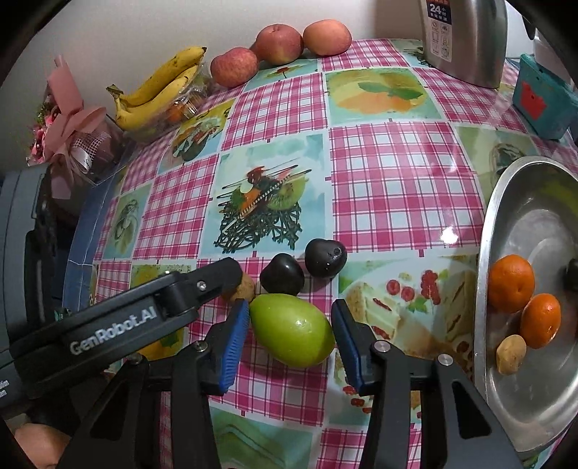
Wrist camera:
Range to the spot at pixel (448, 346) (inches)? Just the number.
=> 4.0
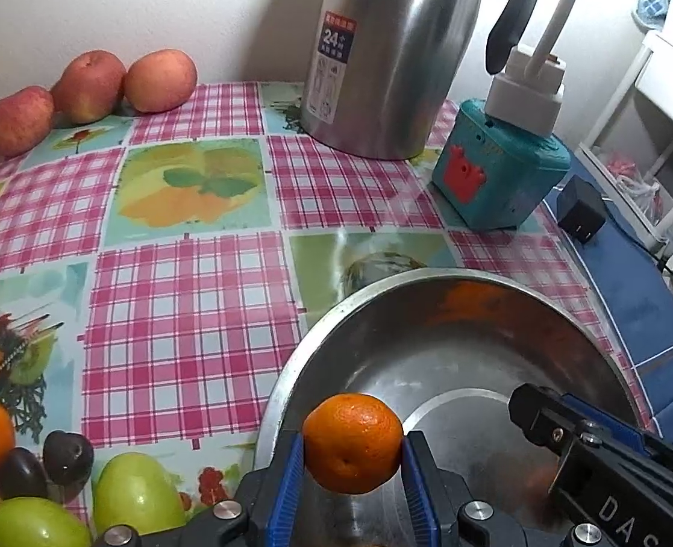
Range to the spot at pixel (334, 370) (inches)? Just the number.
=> 6.4
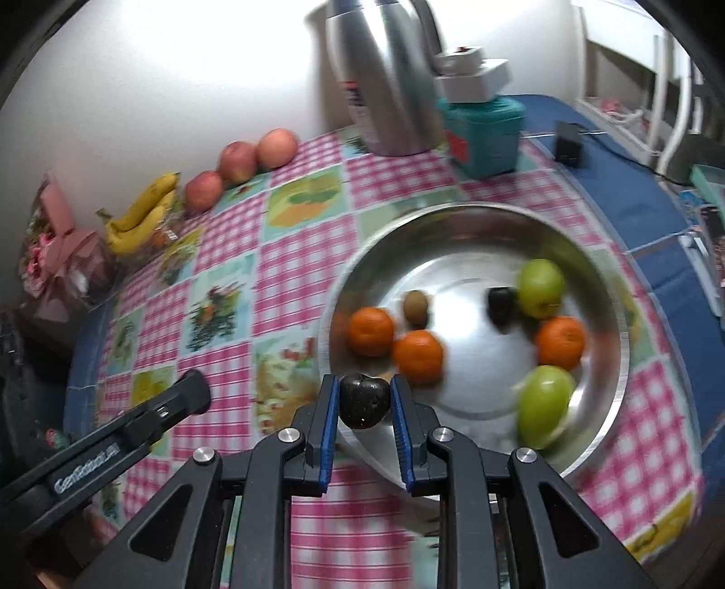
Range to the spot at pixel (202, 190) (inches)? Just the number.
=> 15.1
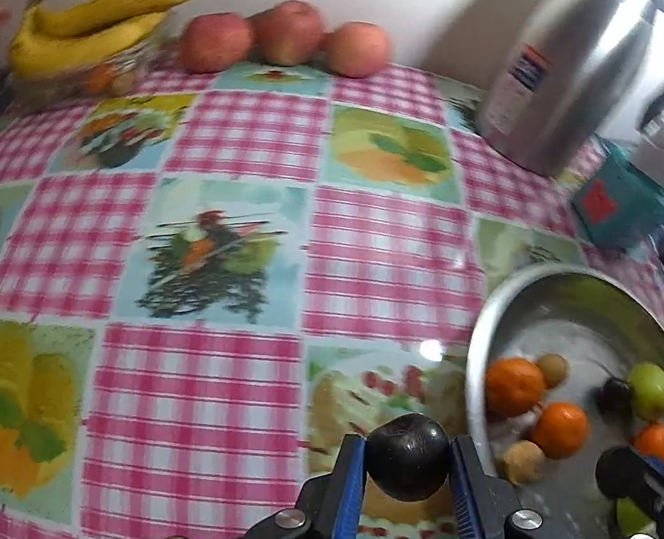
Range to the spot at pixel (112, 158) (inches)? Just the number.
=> 10.9
